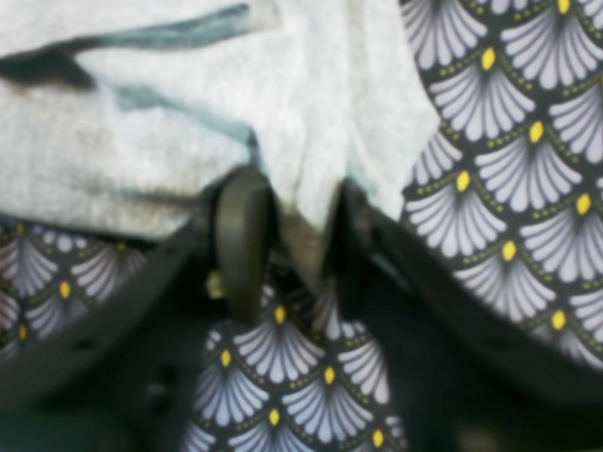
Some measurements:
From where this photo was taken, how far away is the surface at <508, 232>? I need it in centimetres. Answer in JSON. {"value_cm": 12.4}
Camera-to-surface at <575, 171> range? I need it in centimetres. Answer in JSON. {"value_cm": 12.0}
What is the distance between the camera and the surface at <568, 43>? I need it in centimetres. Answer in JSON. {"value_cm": 11.5}
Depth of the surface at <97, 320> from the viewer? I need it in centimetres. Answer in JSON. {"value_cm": 6.3}
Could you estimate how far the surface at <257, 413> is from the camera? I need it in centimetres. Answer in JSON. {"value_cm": 13.9}
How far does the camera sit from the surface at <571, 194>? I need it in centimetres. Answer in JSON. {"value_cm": 12.1}
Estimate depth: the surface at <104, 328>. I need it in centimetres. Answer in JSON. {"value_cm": 6.1}
